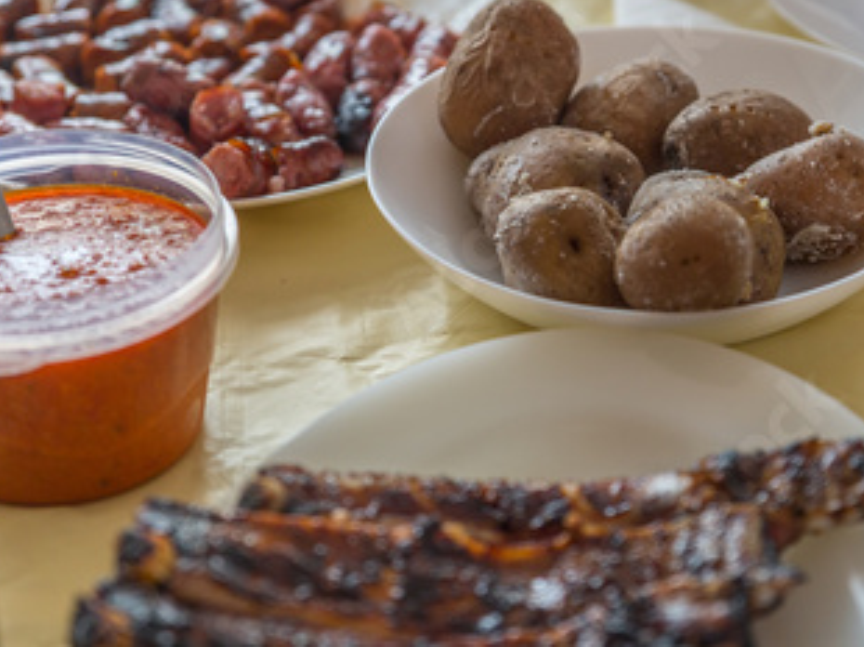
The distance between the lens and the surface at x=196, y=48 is 0.983 meters.
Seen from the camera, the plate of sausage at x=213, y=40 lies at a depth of 0.986 meters.
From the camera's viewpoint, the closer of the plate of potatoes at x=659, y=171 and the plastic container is the plastic container.
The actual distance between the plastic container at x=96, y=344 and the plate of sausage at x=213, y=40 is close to 0.270 meters.
